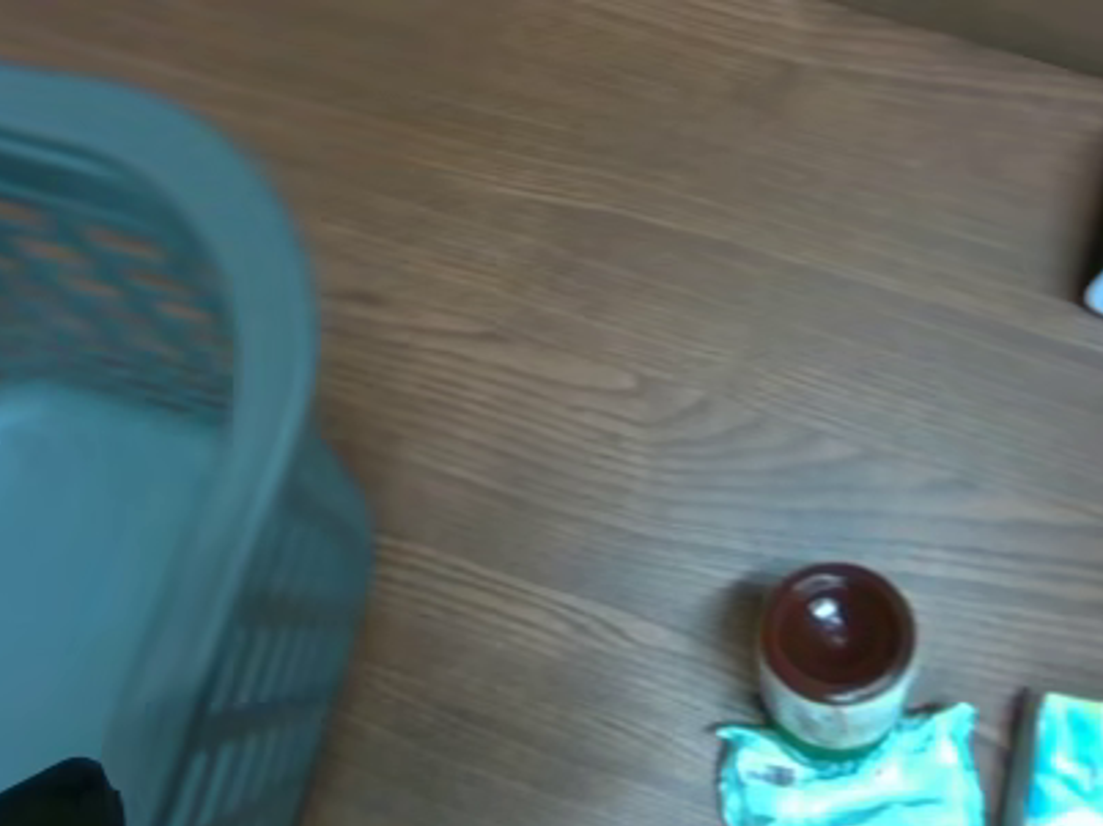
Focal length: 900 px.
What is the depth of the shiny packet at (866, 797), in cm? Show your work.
True span: about 12.1 cm
Edges: (721, 810), (981, 788)
Span in the image = sqrt((981 - 721)^2 + (810 - 788)^2) = 261 px
Depth = focal length * true span / span in the image = 900 * 12.1 / 261 = 41.7 cm
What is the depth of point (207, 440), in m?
0.45
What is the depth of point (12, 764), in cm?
42.5
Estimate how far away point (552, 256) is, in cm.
49.5
